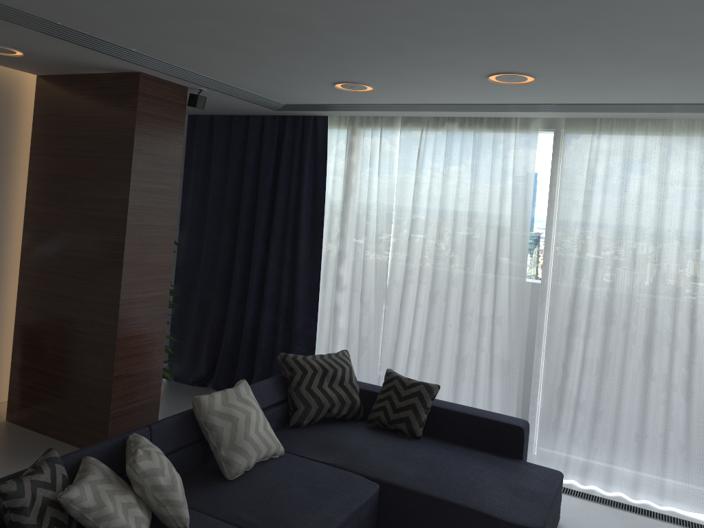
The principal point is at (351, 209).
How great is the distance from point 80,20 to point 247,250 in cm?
299

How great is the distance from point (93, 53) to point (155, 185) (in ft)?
3.21

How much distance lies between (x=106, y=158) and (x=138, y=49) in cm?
102

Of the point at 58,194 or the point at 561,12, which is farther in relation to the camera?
the point at 58,194

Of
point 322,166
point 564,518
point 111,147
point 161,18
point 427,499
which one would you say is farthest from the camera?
point 322,166

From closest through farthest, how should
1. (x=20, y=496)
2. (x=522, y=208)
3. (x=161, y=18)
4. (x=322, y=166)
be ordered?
(x=20, y=496) → (x=161, y=18) → (x=522, y=208) → (x=322, y=166)

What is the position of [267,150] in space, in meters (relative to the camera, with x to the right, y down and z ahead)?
(-0.76, -0.54, 5.46)

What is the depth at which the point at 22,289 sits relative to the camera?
4.44 m

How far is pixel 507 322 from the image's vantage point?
454 centimetres

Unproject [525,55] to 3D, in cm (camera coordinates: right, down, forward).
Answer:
(81, -72, 282)

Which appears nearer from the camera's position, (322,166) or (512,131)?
(512,131)

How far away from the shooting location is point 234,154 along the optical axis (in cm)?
562

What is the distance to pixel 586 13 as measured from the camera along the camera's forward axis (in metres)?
2.21

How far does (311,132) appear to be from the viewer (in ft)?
17.3

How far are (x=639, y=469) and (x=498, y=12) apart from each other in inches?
130

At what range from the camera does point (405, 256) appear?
497cm

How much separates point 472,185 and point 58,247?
10.0ft

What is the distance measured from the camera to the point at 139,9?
2.65 m

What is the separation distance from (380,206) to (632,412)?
7.74 feet

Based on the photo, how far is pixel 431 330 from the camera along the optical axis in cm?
478

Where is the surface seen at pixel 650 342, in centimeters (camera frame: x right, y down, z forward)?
(197, 88, 402)

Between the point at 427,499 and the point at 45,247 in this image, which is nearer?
the point at 427,499

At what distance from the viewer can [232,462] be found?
3138mm
